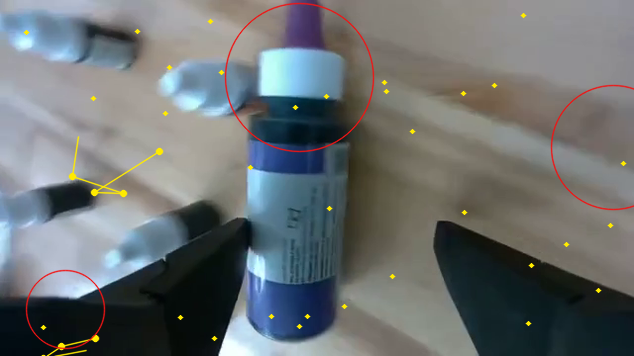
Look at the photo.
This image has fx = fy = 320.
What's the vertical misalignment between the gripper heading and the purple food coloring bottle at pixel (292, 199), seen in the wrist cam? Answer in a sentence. It's 1.7 cm up.
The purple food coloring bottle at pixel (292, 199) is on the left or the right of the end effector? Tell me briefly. Looks like left.
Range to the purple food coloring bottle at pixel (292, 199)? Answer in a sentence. The purple food coloring bottle at pixel (292, 199) sits about 9.6 cm away.
